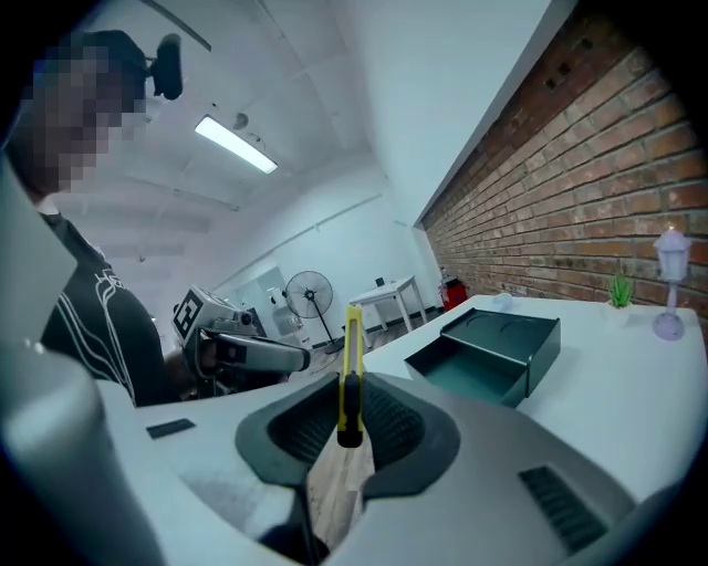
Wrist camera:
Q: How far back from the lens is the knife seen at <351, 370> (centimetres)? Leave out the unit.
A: 10.6
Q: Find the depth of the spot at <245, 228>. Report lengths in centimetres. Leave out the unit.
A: 295.8
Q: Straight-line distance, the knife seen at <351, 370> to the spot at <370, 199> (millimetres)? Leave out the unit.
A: 2792
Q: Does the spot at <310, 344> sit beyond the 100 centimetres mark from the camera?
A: Yes.
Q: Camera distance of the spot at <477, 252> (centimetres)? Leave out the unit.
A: 113.0
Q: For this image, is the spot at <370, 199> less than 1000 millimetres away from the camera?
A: No.
